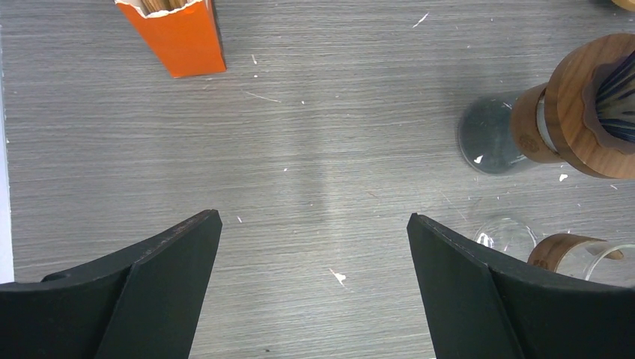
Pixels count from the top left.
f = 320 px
Depth of the surface at (317, 37) minus depth of the surface at (76, 292)? Reply in plain English.
=> Close to 28.0 centimeters.
Depth estimate for the surface at (151, 274), please. Reply in plain English.
=> I'd say 8.9 centimeters.
please estimate depth for the surface at (198, 202)
Reply in plain English.
=> 32.9 centimeters or so.
Could you estimate how far the surface at (43, 228) is from the camera? Reply in plain English.
=> Looks like 31.5 centimeters.
Does the surface at (488, 281) fall at a range of less than 10 centimeters from the camera?
=> yes
I'd like the distance from the camera to the surface at (239, 257). Reply in plain English.
=> 33.2 centimeters, roughly.
